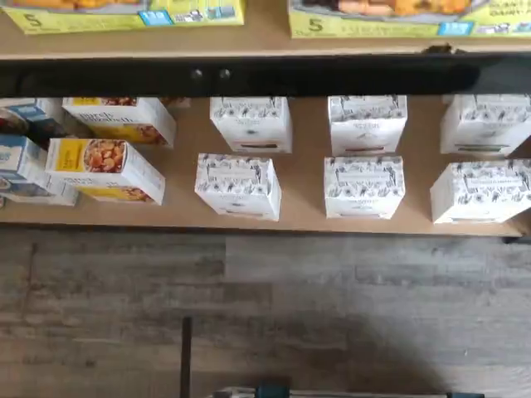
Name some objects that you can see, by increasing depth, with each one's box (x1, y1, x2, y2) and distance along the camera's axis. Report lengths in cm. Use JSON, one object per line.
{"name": "white floral box", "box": [431, 159, 531, 223], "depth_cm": 74.8}
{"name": "white floral box", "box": [324, 157, 406, 219], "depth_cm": 76.8}
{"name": "white yellow food box", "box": [441, 95, 531, 157], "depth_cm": 79.3}
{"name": "white yellow food box", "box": [195, 153, 281, 221], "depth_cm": 79.6}
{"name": "white yellow food box", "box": [46, 138, 165, 205], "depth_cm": 81.3}
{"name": "white yellow food box", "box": [328, 95, 407, 156], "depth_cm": 82.5}
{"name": "white yellow food box", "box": [0, 134, 78, 206], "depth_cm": 85.0}
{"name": "white yellow food box", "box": [210, 97, 292, 153], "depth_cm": 86.4}
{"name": "white yellow food box", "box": [63, 97, 177, 147], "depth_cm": 90.0}

